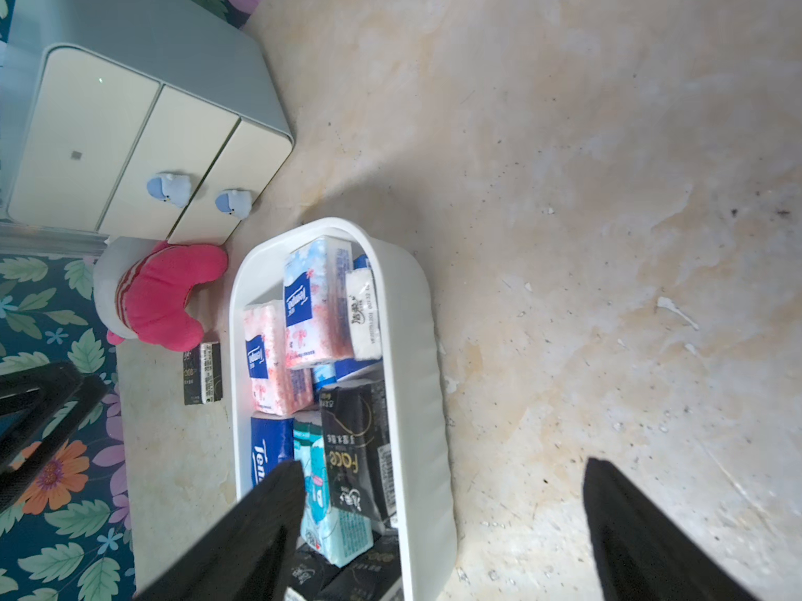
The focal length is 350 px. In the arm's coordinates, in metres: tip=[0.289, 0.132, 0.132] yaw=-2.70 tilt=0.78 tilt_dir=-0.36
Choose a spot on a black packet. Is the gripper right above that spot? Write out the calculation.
Black packet: at (353, 402)
Going straight down, the gripper lands at: (559, 392)
Error right in the picture ≈ -0.084 m
Error up in the picture ≈ -0.002 m
Picture right, in the arm's axes = (cos(yaw), sin(yaw)) = (cos(-2.70), sin(-2.70)) = (-0.904, -0.427)
Picture up, in the arm's axes = (-sin(yaw), cos(yaw)) = (0.427, -0.904)
Move = error right * picture right + error up * picture up = -0.084 * (-0.904, -0.427) + (-0.002) * (0.427, -0.904) = (0.075, 0.038) m
New position = tip + move = (0.289, 0.132) + (0.075, 0.038) = (0.364, 0.170) m
Length of the move = sqrt(0.075^2 + 0.038^2) = 0.084 m
Lined up (within 0.02 m)? 0.084 >= 0.02, so no
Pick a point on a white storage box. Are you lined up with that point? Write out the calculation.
White storage box: at (426, 521)
Going straight down, the gripper lands at: (559, 392)
Error right in the picture ≈ -0.062 m
Error up in the picture ≈ -0.067 m
Picture right, in the arm's axes = (cos(yaw), sin(yaw)) = (cos(-2.70), sin(-2.70)) = (-0.904, -0.427)
Picture up, in the arm's axes = (-sin(yaw), cos(yaw)) = (0.427, -0.904)
Move = error right * picture right + error up * picture up = -0.062 * (-0.904, -0.427) + (-0.067) * (0.427, -0.904) = (0.027, 0.087) m
New position = tip + move = (0.289, 0.132) + (0.027, 0.087) = (0.316, 0.219) m
Length of the move = sqrt(0.027^2 + 0.087^2) = 0.091 m
Lined up (within 0.02 m)? 0.091 >= 0.02, so no
